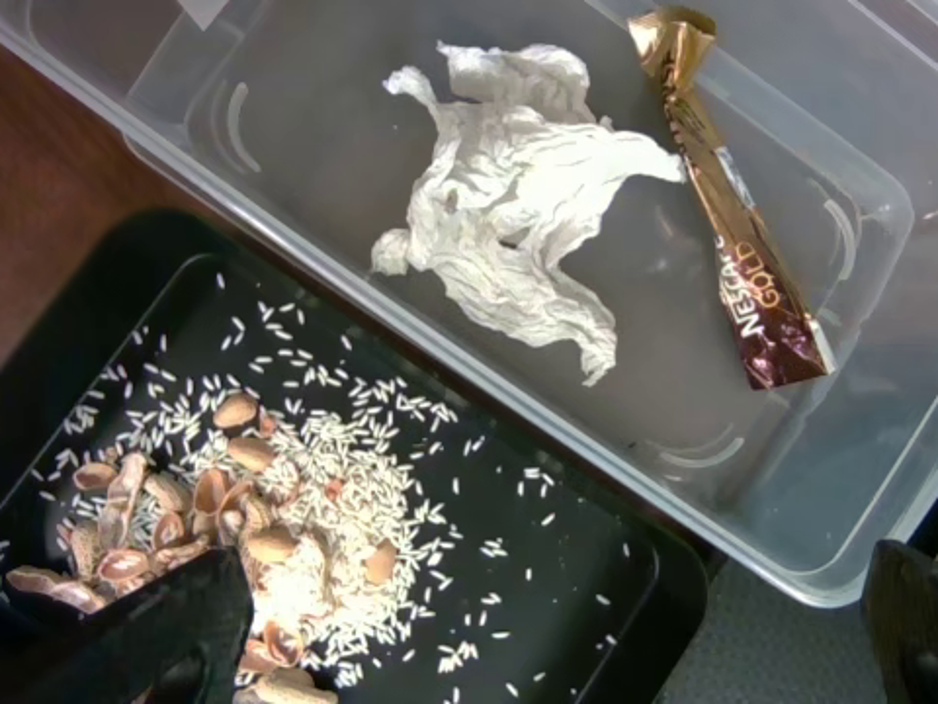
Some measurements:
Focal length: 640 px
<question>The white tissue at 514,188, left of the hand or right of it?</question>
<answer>Left for the white tissue at 514,188.</answer>
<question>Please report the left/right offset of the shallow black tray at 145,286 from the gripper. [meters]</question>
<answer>0.176m to the left, more or less.</answer>
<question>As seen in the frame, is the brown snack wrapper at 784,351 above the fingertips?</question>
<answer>Yes.</answer>
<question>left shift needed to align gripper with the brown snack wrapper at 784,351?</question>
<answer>No.</answer>
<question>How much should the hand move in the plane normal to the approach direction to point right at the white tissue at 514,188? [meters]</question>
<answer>The alignment correction needed for the white tissue at 514,188 in the gripper frame is 0.018m to the left and 0.021m up.</answer>
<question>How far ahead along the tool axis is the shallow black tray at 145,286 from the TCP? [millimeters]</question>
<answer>Around 180mm to go.</answer>
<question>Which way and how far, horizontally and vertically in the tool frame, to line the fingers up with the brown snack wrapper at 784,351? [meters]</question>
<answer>Move the gripper 0.095m to the right and 0.046m down.</answer>
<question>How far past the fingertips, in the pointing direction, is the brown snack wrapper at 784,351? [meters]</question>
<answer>Roughly 0.174m.</answer>
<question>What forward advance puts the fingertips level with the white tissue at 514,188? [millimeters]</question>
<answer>Approx. 178mm.</answer>
